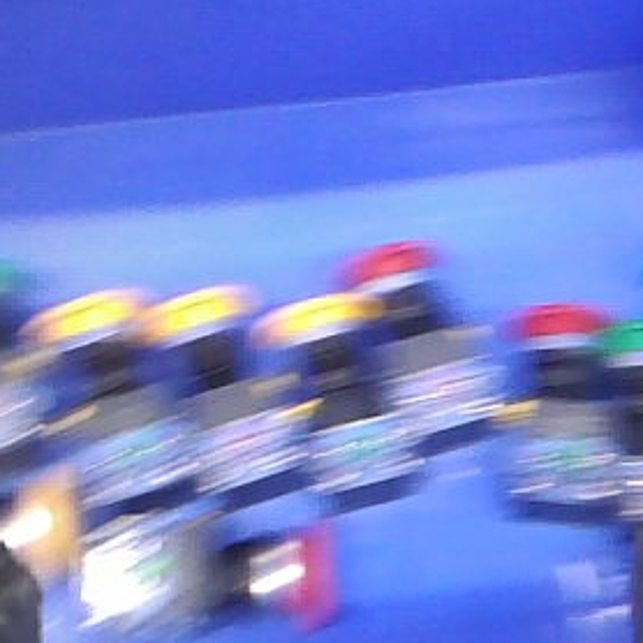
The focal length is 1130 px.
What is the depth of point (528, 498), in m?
0.400
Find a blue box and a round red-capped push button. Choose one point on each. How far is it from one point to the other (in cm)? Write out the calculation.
Blue box: pixel (165, 68), depth ≈ 46.0 cm
Round red-capped push button: pixel (401, 257), depth ≈ 42.9 cm
Gap across the image ≈ 12.3 cm
Depth gap = 46.0 - 42.9 = 3.1 cm
Total distance = √(gap across the image² + depth gap²) = √(12.3² + 3.1²) = 12.7 cm
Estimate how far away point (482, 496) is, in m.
0.421
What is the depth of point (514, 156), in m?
0.488
